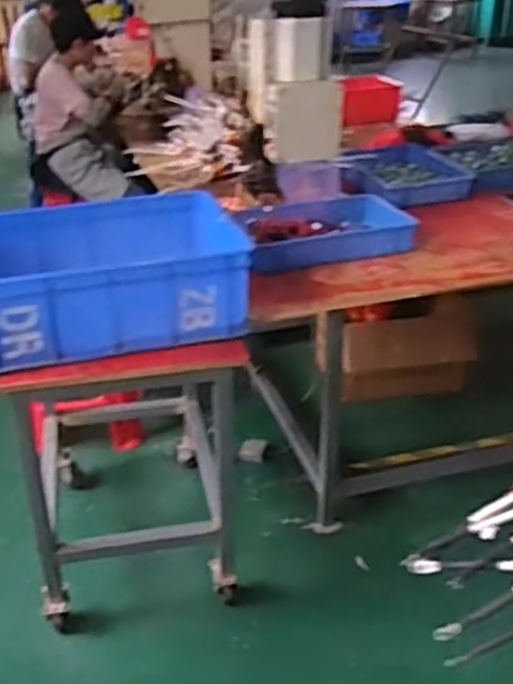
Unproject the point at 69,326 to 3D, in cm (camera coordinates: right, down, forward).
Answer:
(-35.1, -3.0, 138.4)

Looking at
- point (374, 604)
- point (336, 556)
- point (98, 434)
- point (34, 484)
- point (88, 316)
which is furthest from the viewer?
point (98, 434)

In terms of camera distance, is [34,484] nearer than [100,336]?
No

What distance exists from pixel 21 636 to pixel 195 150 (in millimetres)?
1564

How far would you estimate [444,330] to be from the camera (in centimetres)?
236.6

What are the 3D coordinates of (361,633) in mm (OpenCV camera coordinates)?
(235, 657, 1672)

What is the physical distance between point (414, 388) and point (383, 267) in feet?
2.43

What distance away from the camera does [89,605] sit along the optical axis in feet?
5.50

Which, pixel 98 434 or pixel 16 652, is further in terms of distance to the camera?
pixel 98 434

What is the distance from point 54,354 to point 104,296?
0.16m

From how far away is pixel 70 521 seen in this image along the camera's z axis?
210.5cm

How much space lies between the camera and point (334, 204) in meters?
1.99

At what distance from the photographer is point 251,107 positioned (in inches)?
75.81

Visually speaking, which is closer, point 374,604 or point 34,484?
point 34,484

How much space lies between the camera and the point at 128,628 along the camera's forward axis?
1687 mm

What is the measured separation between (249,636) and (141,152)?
5.889 ft

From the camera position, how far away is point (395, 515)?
1932 mm

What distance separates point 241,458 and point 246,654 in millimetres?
681

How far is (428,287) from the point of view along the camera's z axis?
5.606 feet

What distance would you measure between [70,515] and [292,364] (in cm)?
83.0

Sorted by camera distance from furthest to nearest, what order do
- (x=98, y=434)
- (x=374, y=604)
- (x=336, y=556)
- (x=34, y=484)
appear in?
(x=98, y=434)
(x=336, y=556)
(x=374, y=604)
(x=34, y=484)

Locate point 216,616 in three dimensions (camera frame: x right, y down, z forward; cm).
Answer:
(-9.3, 63.9, 171.1)

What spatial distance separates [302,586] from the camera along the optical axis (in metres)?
1.94
